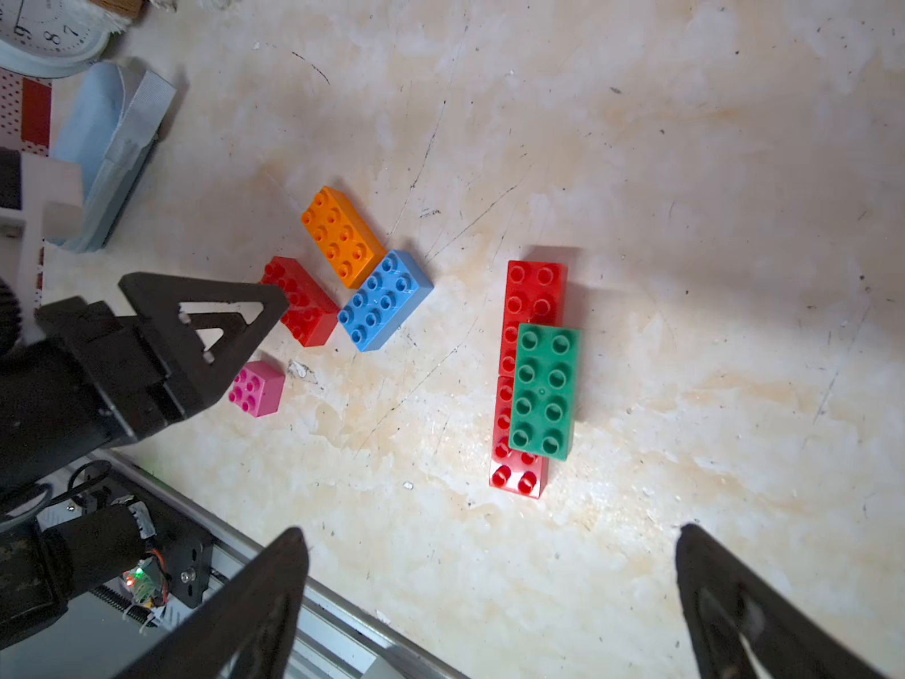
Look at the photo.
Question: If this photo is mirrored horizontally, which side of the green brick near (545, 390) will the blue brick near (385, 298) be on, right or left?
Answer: Right.

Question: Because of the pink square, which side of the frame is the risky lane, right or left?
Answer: Left.

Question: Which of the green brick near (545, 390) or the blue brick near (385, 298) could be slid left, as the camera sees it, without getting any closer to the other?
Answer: The blue brick.

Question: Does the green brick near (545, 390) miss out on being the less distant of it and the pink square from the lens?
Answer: No.

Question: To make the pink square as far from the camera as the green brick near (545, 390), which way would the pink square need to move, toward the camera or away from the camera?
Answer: Toward the camera.

